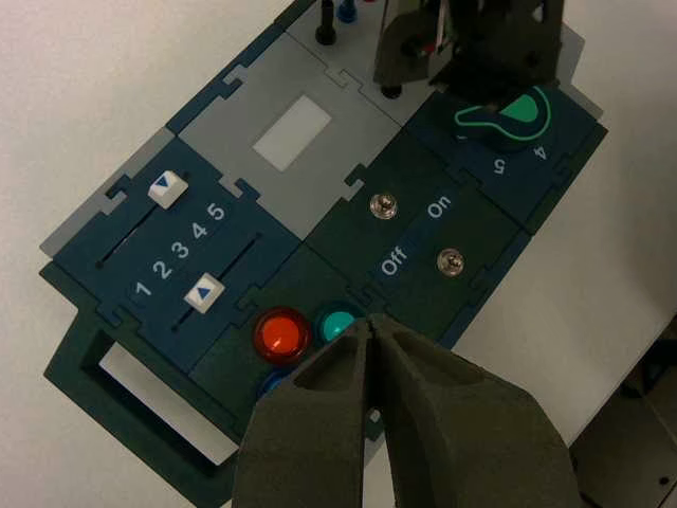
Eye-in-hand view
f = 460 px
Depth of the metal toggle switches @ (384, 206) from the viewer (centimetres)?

about 28.4 cm

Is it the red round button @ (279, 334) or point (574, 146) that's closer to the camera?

the red round button @ (279, 334)

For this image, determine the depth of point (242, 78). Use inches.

about 11.3 in

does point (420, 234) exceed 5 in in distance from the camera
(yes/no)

yes

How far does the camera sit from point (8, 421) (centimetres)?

about 25.6 cm

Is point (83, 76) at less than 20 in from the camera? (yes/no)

yes

